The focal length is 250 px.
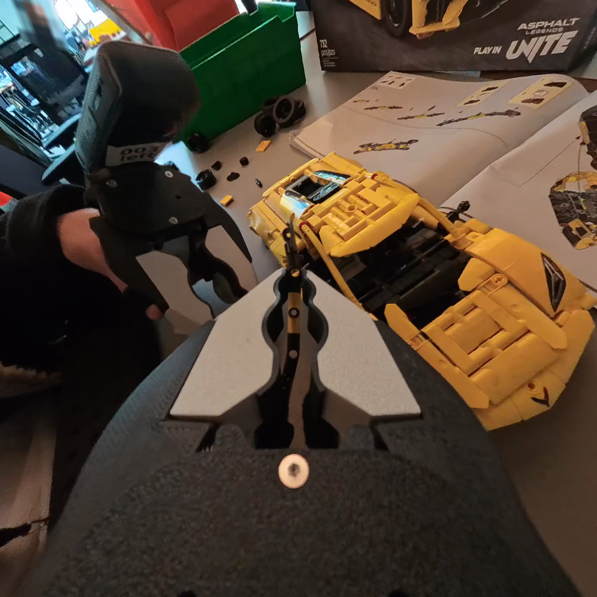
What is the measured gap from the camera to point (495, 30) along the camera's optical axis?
0.924ft

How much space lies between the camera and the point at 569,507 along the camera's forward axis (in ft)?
0.392

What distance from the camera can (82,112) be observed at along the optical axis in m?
0.141

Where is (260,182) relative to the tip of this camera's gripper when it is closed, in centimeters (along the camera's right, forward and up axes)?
(-5.3, 19.8, 14.7)

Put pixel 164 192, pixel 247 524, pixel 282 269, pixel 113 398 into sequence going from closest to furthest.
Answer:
pixel 247 524
pixel 282 269
pixel 164 192
pixel 113 398

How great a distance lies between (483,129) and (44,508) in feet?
1.666

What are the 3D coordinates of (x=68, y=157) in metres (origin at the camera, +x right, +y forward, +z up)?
(-0.678, 0.738, 0.416)

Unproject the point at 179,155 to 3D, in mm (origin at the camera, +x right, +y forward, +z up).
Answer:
(-240, 508, 289)

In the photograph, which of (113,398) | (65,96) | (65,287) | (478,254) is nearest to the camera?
(478,254)

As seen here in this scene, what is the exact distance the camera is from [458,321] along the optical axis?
0.457 ft

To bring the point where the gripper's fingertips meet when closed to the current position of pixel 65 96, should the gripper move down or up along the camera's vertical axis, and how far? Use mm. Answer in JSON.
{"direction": "up", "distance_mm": 1686}

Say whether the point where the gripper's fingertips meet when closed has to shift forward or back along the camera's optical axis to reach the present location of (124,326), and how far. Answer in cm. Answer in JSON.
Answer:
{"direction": "forward", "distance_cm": 11.3}

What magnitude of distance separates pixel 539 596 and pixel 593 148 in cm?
29.4

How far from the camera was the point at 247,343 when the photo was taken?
0.281ft

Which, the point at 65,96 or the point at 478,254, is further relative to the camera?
the point at 65,96

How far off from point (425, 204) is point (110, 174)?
0.693 feet

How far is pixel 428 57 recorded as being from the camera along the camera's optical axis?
1.130ft

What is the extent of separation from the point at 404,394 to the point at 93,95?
192 millimetres

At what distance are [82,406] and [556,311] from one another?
1.160 feet

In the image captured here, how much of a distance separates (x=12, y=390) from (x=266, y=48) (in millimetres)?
595

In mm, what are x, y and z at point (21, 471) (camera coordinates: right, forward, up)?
(-241, 219, -151)

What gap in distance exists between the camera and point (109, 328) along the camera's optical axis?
0.268 meters

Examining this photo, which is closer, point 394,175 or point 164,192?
point 164,192

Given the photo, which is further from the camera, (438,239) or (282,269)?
(438,239)

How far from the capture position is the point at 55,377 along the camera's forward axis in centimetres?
28.5

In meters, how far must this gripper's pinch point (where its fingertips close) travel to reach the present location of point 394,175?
0.182

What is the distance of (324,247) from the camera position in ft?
0.544
